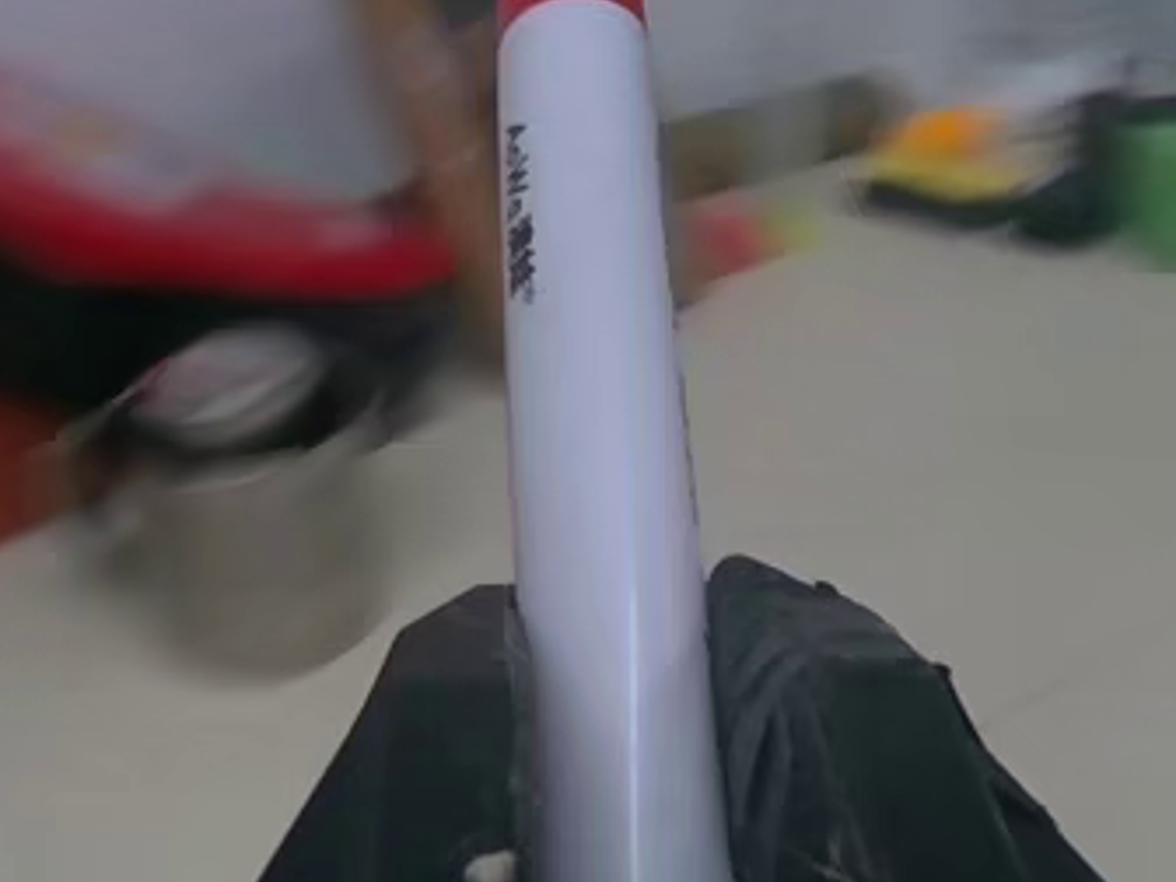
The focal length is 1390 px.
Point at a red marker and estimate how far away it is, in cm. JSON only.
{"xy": [596, 533], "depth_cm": 9.6}
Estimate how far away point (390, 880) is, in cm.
6.5
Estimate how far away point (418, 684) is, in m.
0.079
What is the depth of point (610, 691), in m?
0.091
